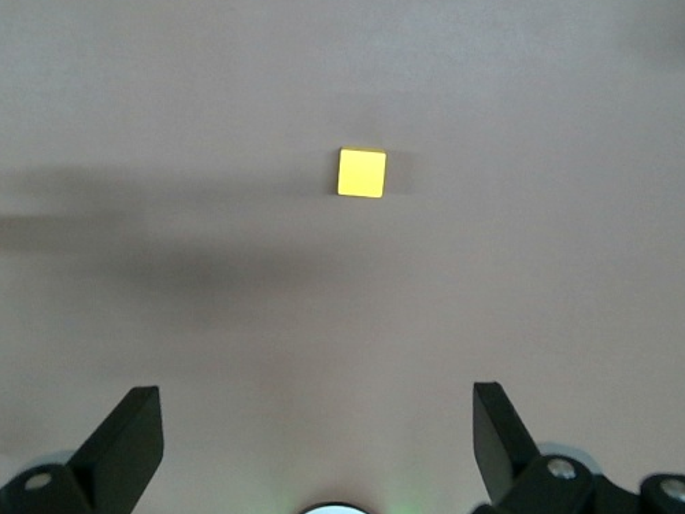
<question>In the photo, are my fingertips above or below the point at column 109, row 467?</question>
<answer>Above.</answer>
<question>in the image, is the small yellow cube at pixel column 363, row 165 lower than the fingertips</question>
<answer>No.</answer>
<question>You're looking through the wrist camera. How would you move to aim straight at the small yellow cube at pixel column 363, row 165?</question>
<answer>2.7 cm right, 5.0 cm up.</answer>
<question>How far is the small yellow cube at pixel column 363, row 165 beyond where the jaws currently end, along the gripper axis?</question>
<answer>41.8 cm.</answer>
